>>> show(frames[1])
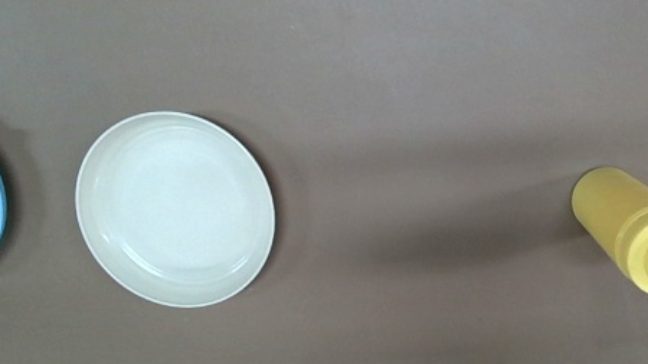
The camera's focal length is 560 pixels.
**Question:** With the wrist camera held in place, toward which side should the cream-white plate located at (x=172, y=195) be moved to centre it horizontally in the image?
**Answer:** right

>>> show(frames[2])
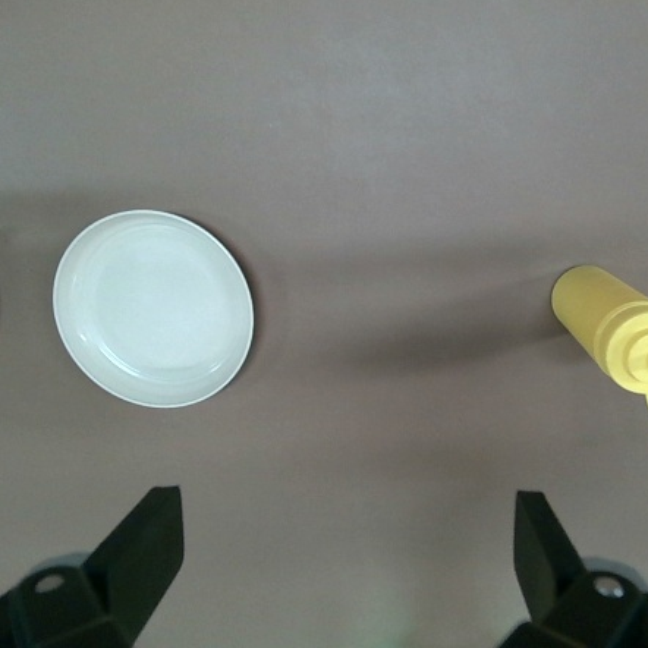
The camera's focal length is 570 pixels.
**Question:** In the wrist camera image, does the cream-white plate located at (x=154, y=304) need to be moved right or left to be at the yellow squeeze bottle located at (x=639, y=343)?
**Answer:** right

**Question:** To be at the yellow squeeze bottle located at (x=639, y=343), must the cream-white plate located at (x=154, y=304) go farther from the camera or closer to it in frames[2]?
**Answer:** closer

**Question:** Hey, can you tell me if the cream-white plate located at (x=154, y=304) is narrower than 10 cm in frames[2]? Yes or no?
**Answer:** no

